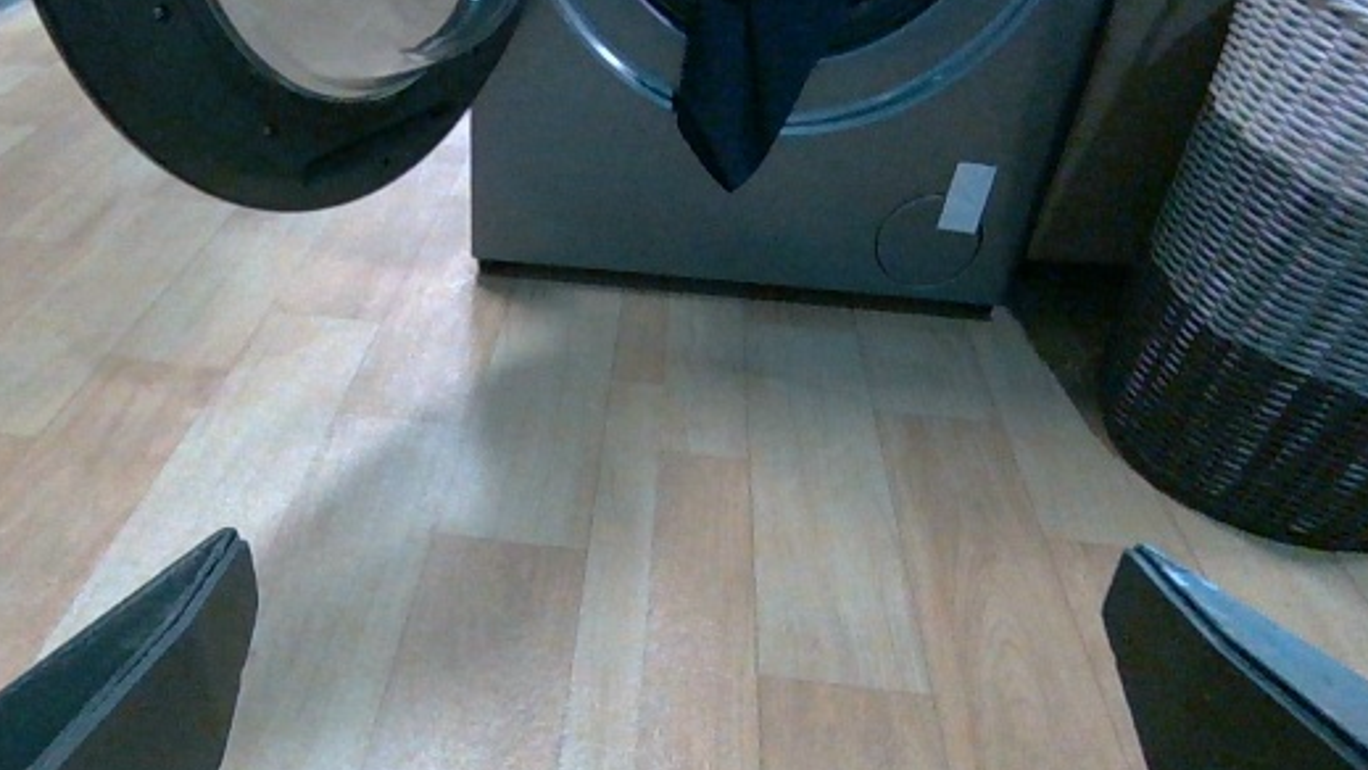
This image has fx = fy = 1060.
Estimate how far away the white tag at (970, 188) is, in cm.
112.2
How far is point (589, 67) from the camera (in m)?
1.049
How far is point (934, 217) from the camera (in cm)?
112.5
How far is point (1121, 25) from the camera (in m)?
0.982
